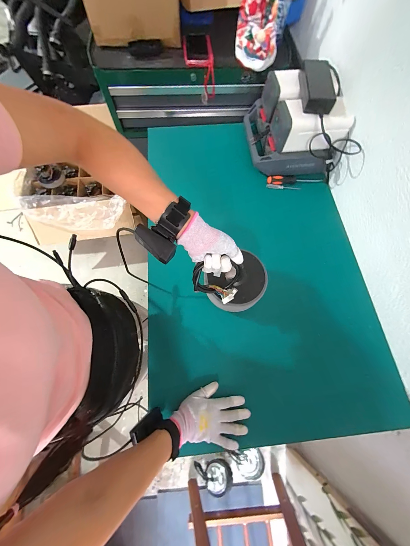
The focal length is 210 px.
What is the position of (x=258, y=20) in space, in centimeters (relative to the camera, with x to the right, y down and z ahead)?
(15.7, -73.8, 60.3)

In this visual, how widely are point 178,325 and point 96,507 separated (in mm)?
338

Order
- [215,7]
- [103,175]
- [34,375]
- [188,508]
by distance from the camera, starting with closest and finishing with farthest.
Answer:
[34,375] → [103,175] → [215,7] → [188,508]

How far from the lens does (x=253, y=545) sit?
3.691ft

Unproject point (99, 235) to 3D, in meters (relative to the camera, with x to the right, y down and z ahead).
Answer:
(-0.583, -0.206, 1.140)

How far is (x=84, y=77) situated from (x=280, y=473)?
2326 millimetres

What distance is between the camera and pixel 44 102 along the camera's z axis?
223 millimetres

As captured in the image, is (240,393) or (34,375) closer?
(34,375)

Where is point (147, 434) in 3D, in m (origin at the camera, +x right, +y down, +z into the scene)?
(-0.106, 0.296, 0.378)

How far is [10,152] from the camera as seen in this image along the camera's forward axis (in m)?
0.17

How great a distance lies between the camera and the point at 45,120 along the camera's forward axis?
8.82 inches

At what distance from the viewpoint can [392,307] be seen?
50.0cm

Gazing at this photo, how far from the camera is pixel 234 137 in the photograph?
0.82 meters

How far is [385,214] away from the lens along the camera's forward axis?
20.12 inches

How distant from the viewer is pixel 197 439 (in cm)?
42.6

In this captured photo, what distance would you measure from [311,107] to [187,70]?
0.42 metres

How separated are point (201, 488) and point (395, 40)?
1943 millimetres

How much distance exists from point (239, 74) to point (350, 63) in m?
0.42

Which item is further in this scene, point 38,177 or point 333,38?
point 38,177

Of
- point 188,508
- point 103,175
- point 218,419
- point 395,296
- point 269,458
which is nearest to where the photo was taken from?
point 103,175

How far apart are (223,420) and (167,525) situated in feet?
3.22

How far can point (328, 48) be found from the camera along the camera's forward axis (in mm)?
717
